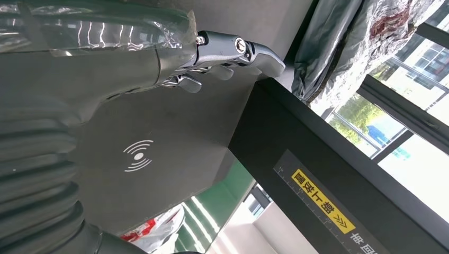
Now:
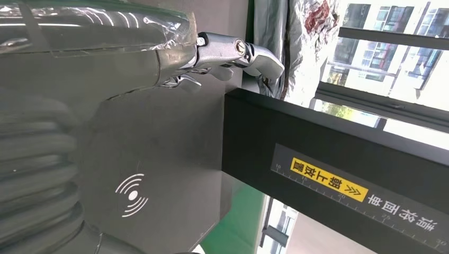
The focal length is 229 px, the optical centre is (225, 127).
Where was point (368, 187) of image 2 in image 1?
[356, 225]
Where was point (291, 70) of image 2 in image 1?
[334, 73]
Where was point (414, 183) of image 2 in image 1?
[401, 243]
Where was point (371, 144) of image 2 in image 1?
[378, 193]
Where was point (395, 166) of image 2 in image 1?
[391, 222]
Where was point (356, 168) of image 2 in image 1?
[353, 206]
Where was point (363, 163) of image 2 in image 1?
[362, 205]
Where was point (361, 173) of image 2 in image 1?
[356, 212]
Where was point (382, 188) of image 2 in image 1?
[368, 232]
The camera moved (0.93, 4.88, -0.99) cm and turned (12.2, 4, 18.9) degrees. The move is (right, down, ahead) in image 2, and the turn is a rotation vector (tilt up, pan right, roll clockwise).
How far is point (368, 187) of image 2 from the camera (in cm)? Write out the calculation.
Match in image 1: (356, 225)
Lens distortion: small
Without the rotation = (356, 225) rotated by (-12.2, -4, -18.9) degrees = (381, 232)
Shift in y = 232 - 187 = 45 px
Pixels from centre = 232 - 127 = 105 px
Depth = (focal length * move down - pixels from centre * move ahead) / shift = (229 * 4.88 - 105 * (-0.99)) / 45 = (1117.52 - (-103.95)) / 45 = 1221.47 / 45 = 27.1 cm
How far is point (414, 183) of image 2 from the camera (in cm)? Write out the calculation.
Match in image 1: (401, 243)
Lens distortion: small
Without the rotation = (401, 243) rotated by (-12.2, -4, -18.9) degrees = (431, 234)
Shift in y = 234 - 183 = 51 px
Pixels from centre = 234 - 127 = 107 px
Depth = (focal length * move down - pixels from centre * move ahead) / shift = (229 * 4.88 - 107 * (-0.99)) / 51 = (1117.52 - (-105.93)) / 51 = 1223.45 / 51 = 24.0 cm
